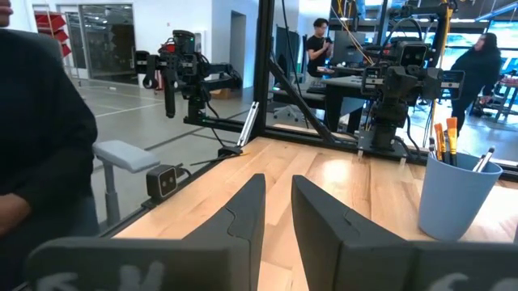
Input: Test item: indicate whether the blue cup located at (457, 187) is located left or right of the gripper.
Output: right
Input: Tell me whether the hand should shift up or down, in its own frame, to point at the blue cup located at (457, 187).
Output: down
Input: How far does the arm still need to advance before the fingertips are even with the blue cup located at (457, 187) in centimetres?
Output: 21.7 cm
